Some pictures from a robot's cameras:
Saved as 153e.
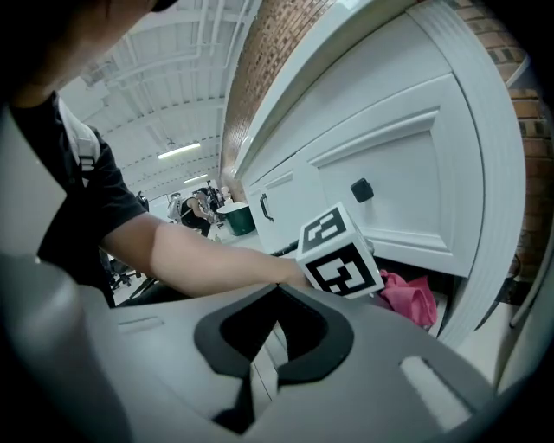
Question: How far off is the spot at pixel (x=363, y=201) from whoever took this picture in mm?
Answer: Depth: 171 mm.

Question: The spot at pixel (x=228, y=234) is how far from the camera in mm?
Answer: Looks like 3035 mm.

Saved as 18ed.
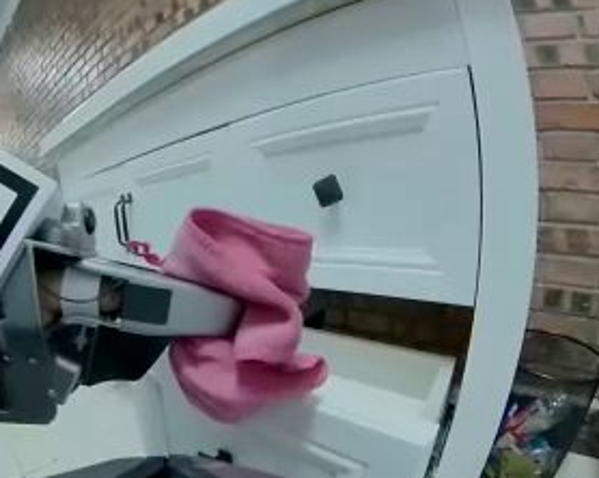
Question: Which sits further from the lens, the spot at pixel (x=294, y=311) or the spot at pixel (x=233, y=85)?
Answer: It's the spot at pixel (x=233, y=85).

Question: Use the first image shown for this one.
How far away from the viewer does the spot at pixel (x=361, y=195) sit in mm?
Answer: I'd say 169 mm.

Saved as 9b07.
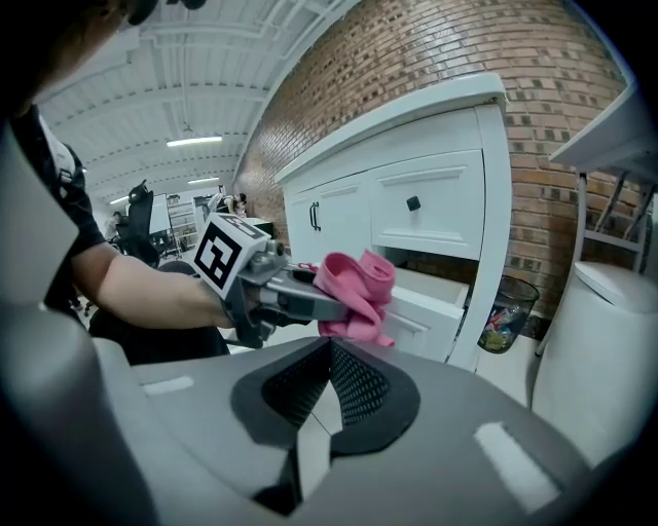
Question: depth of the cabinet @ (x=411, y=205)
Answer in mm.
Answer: I'd say 327 mm.

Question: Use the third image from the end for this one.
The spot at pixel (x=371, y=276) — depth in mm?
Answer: 98 mm.

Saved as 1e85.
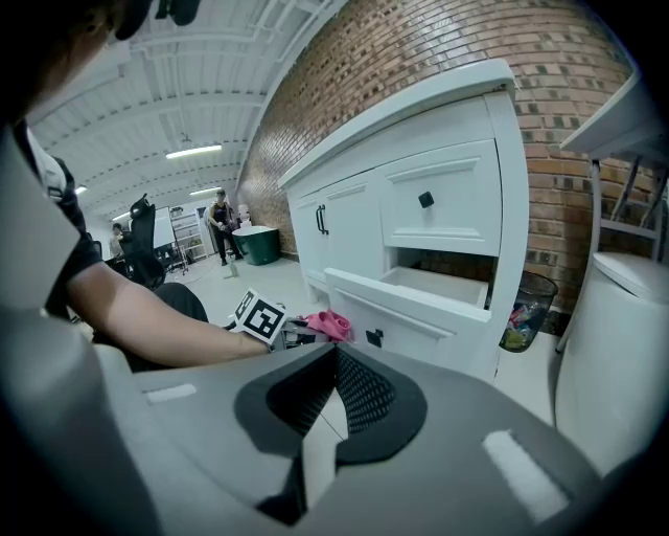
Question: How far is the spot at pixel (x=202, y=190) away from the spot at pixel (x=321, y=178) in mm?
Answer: They're about 6465 mm apart.

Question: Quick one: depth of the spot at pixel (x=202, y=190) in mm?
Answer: Looks like 4309 mm.

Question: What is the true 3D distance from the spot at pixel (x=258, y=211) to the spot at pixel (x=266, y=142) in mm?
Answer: It's about 1641 mm.

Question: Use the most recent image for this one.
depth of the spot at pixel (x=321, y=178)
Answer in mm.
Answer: That's 583 mm.

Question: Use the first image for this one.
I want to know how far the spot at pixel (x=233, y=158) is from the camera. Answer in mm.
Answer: I'd say 2826 mm.

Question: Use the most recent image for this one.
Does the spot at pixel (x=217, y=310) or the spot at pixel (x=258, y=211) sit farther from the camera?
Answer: The spot at pixel (x=258, y=211) is more distant.

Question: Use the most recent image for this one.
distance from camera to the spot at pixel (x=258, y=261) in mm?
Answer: Roughly 2544 mm from the viewpoint.

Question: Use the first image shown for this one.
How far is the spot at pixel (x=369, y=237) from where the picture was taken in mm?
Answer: The camera is 193 mm from the spot at pixel (x=369, y=237).

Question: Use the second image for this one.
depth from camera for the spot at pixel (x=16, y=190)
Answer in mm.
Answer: About 115 mm from the camera.

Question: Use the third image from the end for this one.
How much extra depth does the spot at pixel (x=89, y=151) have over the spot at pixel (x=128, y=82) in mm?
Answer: It's 169 mm farther away.

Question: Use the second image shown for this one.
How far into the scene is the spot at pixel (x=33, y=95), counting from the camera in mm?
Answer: Close to 1847 mm.

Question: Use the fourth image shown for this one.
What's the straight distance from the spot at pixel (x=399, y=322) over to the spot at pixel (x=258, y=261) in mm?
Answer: Around 2727 mm, point to point.

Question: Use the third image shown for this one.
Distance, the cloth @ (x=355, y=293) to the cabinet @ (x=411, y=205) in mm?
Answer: That's roughly 295 mm.

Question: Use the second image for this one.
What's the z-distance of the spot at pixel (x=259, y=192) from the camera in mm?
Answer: 446 mm.

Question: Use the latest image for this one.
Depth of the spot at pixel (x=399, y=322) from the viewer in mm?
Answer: It's roughly 220 mm from the lens.

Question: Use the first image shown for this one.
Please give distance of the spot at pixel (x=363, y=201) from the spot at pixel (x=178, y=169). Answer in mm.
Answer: About 6529 mm, straight-line.

